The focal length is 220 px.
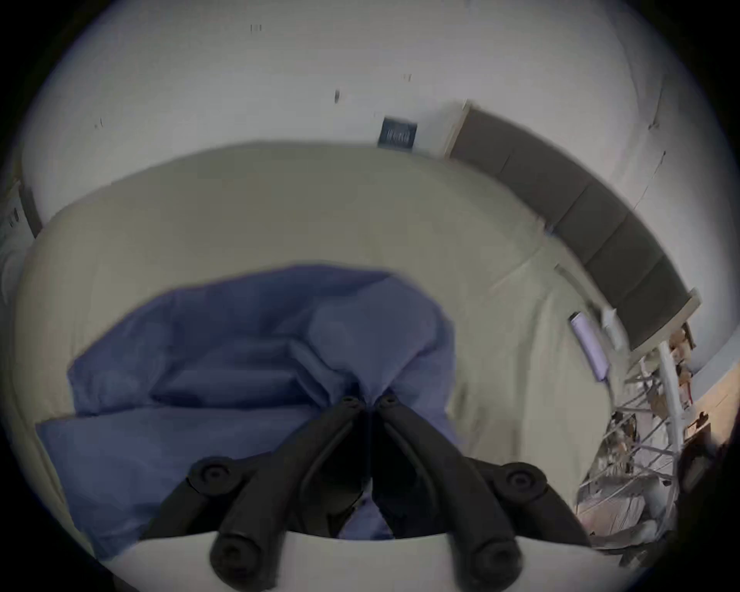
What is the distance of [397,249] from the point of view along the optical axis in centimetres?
25.9

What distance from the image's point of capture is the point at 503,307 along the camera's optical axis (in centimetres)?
24.3

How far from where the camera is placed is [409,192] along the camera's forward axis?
14.57 inches

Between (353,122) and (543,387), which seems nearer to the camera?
(543,387)

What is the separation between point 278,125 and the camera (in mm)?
590

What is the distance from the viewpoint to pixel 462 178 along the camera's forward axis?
507mm

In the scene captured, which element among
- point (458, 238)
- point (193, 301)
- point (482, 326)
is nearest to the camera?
point (193, 301)

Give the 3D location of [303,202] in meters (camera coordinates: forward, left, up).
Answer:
(0.283, 0.095, 0.134)

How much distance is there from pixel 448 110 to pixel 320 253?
1066 mm

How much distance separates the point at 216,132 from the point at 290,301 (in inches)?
32.33

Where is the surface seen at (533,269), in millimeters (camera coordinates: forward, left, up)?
(320, -293, 49)

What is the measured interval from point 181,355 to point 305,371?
0.114m

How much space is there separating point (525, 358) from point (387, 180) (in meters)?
0.379

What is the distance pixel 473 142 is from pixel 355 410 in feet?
3.432

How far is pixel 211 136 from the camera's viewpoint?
49.3cm

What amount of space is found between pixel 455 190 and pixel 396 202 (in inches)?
7.75

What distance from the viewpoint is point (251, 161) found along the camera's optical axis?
1.180ft

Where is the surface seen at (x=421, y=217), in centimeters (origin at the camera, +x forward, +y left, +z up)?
(32.1, -8.0, 12.3)

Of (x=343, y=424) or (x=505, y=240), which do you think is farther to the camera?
(x=505, y=240)

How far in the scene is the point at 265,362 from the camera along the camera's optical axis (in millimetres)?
146

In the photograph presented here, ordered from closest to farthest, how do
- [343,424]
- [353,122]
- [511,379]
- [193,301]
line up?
[343,424]
[193,301]
[511,379]
[353,122]

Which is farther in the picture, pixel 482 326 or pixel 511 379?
pixel 482 326

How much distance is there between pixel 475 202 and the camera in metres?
0.416
